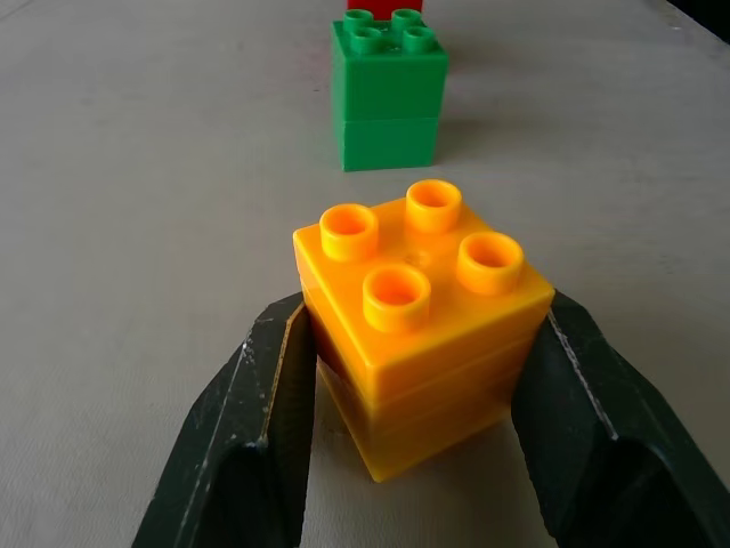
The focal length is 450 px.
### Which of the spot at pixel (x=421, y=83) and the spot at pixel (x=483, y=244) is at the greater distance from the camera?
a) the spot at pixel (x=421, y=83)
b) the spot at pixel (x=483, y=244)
a

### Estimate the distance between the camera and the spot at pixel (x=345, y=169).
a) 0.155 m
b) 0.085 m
a

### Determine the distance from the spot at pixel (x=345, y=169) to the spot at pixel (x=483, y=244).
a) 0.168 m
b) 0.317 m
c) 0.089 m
c

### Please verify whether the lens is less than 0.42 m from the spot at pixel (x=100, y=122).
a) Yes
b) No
a

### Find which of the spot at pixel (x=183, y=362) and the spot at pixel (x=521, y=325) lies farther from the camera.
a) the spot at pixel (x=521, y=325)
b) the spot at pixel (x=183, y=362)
b

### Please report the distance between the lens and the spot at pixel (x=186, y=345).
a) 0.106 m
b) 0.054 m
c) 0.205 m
a

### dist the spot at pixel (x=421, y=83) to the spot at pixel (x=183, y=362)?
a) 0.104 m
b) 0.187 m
a

